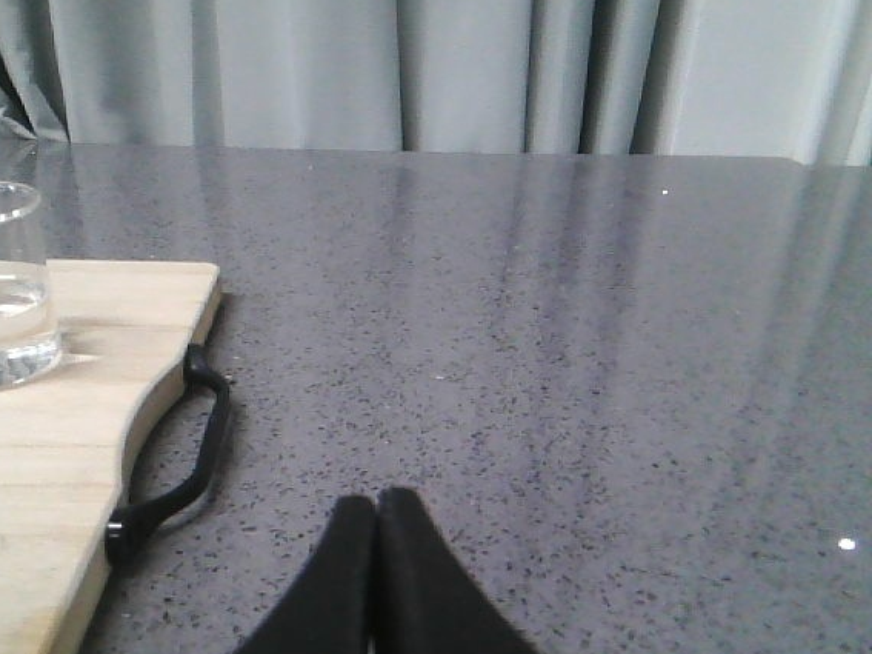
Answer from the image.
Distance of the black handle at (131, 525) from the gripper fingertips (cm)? 11.1
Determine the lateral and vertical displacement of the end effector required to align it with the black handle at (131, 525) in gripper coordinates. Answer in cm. left by 6.8, down by 4.7
